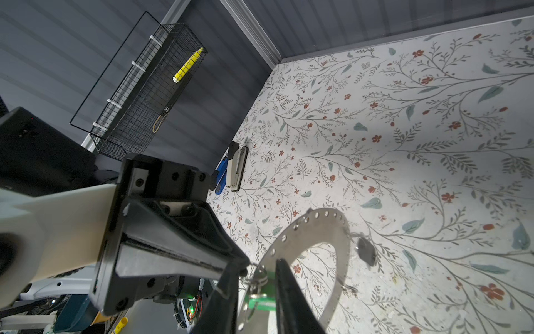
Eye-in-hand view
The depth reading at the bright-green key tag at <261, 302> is 9.5 centimeters.
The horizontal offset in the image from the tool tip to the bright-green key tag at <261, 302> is 0.3 centimeters right.
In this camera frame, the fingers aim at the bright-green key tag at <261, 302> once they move down.
